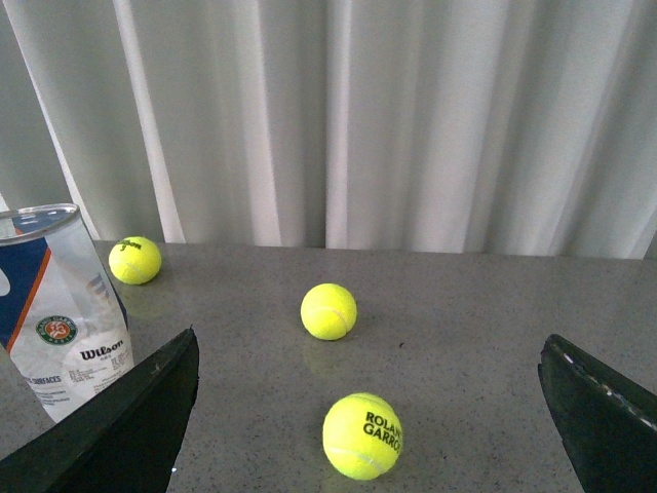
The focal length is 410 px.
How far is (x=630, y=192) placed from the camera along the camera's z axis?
2.082 feet

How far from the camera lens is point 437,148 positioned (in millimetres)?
614

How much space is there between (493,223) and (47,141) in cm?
76.0

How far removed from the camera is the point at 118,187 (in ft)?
2.305

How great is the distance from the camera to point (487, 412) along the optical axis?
0.411 metres

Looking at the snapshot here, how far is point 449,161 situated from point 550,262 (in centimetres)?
24.5

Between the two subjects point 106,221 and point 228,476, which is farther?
point 106,221

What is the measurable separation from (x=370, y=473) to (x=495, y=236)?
51.5 centimetres

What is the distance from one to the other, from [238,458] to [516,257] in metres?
0.542

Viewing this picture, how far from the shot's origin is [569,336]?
513 millimetres

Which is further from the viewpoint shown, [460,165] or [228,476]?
[460,165]

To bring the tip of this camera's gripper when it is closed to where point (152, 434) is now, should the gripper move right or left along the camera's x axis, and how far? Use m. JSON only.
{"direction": "left", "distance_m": 0.042}

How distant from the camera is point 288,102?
58.9 cm

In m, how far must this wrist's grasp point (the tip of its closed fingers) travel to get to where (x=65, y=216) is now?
0.268

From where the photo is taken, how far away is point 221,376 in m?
0.451

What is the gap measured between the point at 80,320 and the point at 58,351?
3.1cm

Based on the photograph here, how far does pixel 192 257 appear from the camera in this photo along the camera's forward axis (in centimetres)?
68.4

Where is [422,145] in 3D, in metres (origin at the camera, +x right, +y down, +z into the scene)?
(0.143, -0.163, 0.626)

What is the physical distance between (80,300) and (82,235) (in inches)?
1.89

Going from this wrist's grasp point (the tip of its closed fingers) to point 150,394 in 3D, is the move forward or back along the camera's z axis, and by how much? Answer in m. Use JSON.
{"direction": "back", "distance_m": 0.023}

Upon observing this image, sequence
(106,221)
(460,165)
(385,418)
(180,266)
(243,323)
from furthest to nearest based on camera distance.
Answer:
(106,221) → (180,266) → (460,165) → (243,323) → (385,418)

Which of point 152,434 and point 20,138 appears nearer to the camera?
point 152,434

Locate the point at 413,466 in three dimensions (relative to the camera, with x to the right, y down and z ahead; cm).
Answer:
(7.4, 19.0, 35.9)

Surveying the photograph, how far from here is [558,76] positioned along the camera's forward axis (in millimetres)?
559

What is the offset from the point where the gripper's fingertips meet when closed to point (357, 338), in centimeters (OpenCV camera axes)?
(2.8, 8.5, 40.6)

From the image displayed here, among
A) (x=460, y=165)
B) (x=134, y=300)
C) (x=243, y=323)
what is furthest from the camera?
(x=460, y=165)

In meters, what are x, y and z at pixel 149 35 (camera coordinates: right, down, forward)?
(-0.241, -0.291, 0.545)
